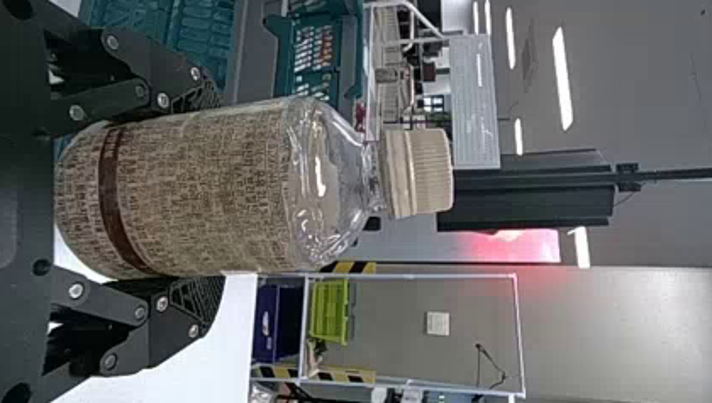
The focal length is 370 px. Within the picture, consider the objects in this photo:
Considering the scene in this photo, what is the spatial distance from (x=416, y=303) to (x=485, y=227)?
0.792m

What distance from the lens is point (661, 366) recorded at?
6.079 feet

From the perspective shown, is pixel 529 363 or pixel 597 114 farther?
pixel 597 114

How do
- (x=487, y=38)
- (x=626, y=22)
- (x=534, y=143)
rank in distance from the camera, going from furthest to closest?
1. (x=534, y=143)
2. (x=626, y=22)
3. (x=487, y=38)

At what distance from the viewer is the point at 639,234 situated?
8.533 ft

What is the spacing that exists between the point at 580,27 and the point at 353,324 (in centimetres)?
395.3

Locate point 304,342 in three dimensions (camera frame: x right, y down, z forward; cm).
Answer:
(-26.7, 73.1, 190.5)

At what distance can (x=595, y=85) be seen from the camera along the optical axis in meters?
3.484

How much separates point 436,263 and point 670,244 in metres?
1.513

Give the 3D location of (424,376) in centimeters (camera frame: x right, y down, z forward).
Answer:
(39.2, 100.1, 208.9)

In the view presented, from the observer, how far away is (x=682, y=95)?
2.330 meters

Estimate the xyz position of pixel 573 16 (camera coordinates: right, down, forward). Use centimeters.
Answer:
(247.6, -211.2, 409.8)

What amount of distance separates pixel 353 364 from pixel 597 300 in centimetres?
142.0

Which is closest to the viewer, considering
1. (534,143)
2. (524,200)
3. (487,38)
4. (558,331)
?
(524,200)

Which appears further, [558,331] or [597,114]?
[597,114]

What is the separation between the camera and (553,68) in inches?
180.72

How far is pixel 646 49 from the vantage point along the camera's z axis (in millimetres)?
2730

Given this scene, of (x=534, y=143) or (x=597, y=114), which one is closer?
(x=597, y=114)

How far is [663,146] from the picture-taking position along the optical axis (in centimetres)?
246.0

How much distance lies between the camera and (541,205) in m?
1.512

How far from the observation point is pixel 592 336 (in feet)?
6.391

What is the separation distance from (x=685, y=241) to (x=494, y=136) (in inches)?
62.42

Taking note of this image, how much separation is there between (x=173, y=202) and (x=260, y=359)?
182.3 cm
